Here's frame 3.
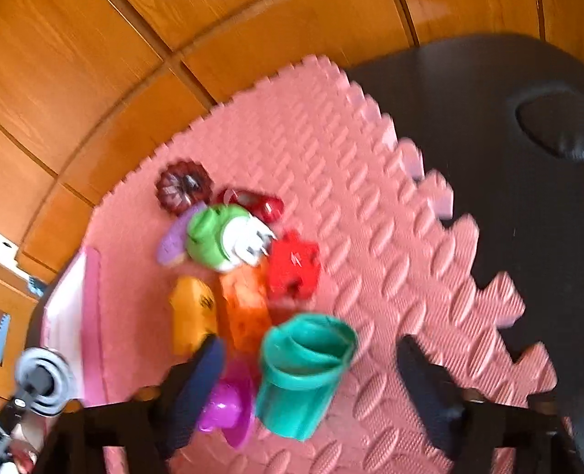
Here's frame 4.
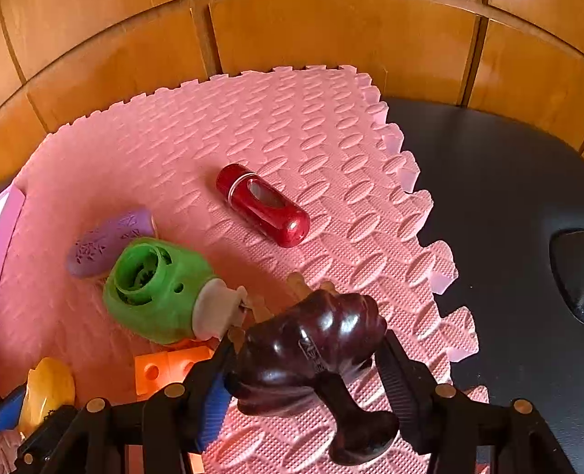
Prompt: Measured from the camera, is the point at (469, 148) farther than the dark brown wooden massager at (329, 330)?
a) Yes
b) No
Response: a

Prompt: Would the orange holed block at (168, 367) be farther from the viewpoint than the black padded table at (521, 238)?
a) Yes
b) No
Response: b

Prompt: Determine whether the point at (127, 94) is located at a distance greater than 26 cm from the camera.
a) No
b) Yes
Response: b

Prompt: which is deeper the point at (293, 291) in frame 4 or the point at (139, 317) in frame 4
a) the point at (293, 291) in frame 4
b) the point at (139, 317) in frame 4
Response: a

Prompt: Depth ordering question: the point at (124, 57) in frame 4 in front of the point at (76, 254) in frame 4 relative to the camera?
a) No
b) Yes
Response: a

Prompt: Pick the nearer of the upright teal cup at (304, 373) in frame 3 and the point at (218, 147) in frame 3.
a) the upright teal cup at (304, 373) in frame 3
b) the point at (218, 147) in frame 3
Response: a

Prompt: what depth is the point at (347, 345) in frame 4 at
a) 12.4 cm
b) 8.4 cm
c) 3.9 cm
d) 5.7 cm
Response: b

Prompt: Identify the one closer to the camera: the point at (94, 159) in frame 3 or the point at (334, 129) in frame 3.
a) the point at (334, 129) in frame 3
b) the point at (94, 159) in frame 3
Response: a

